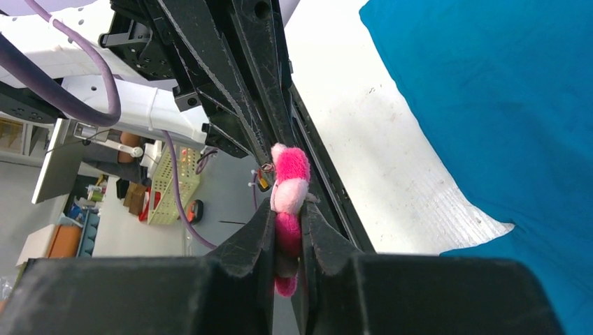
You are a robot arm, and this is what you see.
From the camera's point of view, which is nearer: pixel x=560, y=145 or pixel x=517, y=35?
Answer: pixel x=560, y=145
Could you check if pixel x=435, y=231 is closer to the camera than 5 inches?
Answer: nope
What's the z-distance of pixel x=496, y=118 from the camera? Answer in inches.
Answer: 10.6 inches
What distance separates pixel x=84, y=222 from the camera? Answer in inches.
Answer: 94.8 inches
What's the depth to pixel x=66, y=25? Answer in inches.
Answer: 11.4 inches
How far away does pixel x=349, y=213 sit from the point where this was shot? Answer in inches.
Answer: 15.6 inches
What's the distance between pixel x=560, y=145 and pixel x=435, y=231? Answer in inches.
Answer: 4.8 inches
